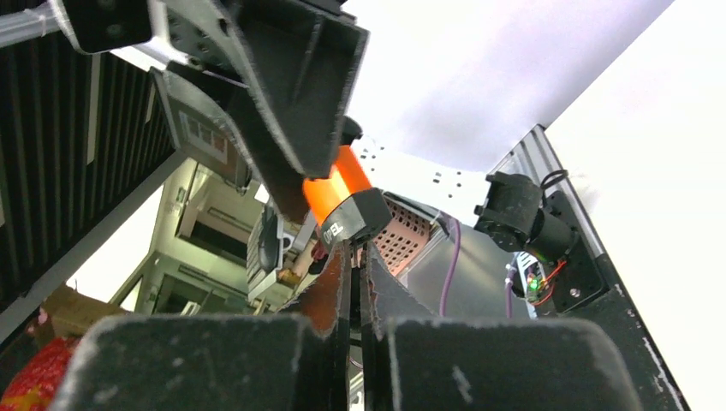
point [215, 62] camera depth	21cm.
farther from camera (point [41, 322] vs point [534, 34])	Point [41, 322].
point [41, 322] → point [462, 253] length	367cm.
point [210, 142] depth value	76cm.
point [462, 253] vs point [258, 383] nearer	Point [258, 383].
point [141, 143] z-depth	396cm.
